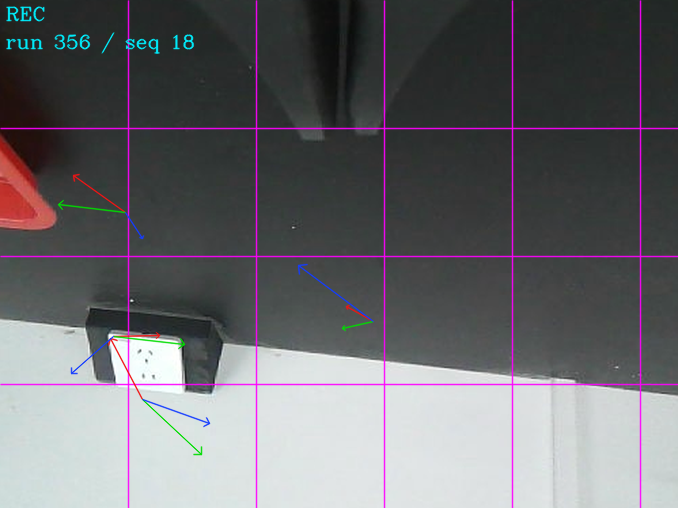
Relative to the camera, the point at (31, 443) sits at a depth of 83.3 centimeters.
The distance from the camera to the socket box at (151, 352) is 80.3 centimeters.
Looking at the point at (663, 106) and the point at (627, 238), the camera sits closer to the point at (663, 106).
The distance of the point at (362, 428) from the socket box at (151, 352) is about 27.4 centimeters.
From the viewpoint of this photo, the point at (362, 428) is 83.7 centimeters away.
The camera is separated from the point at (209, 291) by 71.2 centimeters.
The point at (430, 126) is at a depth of 40.8 centimeters.
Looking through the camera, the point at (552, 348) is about 74.9 centimeters away.
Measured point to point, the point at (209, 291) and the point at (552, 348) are 38.2 centimeters apart.
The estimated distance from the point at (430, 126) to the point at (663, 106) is 12.8 centimeters.
